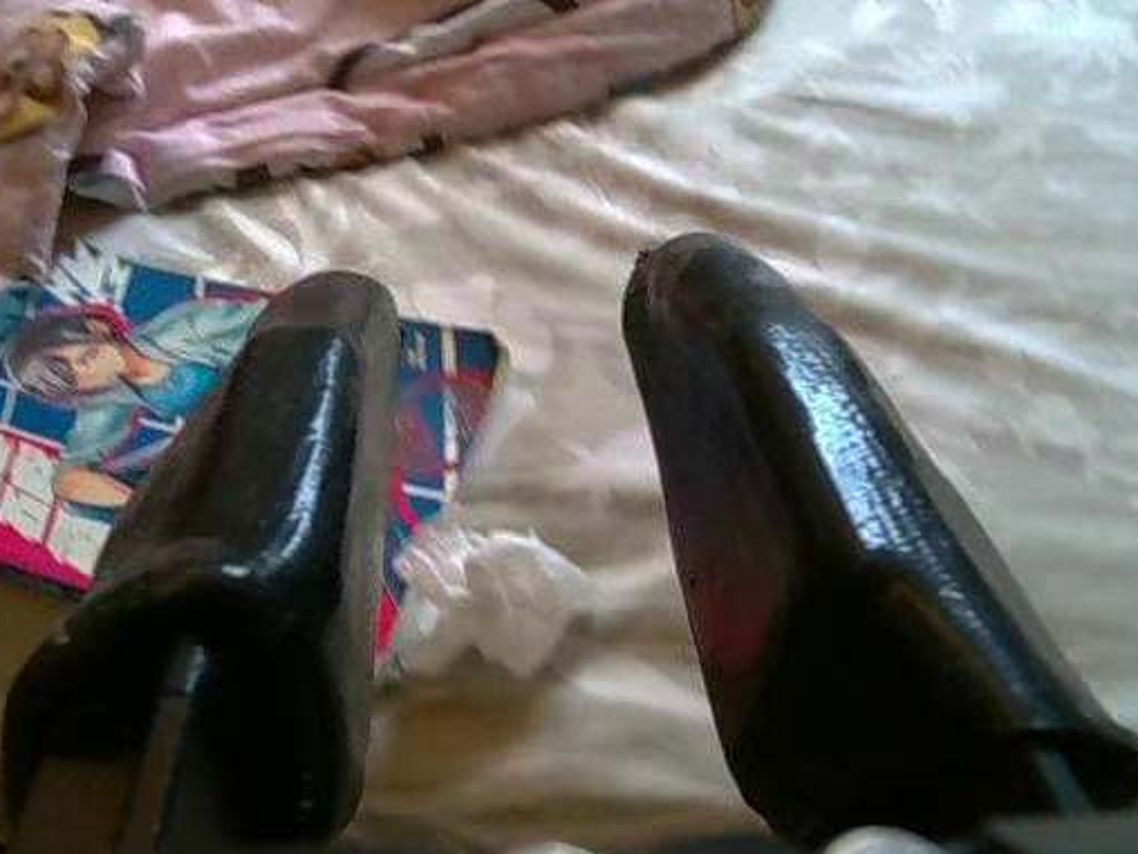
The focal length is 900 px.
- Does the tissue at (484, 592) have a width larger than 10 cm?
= no
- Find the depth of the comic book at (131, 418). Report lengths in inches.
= 14.1
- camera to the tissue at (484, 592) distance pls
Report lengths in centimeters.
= 29.6
